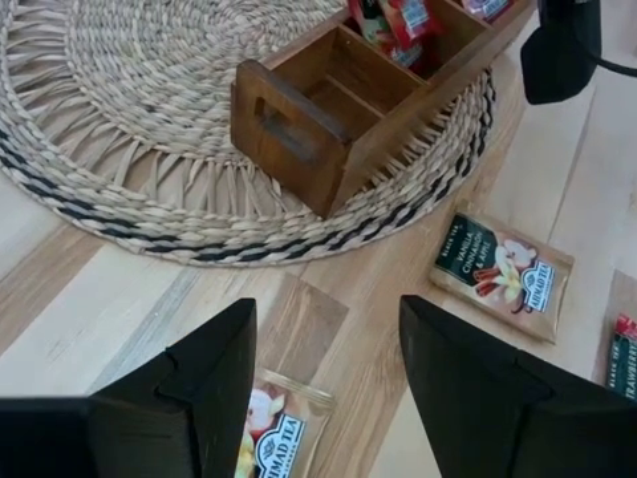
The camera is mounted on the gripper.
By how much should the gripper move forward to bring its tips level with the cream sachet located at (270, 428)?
6 centimeters from the fingertips.
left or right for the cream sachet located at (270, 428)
Left, as far as I can tell.
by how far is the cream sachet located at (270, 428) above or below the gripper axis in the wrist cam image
Move 9 centimeters down.
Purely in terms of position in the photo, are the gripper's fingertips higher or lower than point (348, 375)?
In the photo, the gripper's fingertips appear higher than point (348, 375).
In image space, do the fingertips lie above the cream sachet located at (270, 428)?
Yes.
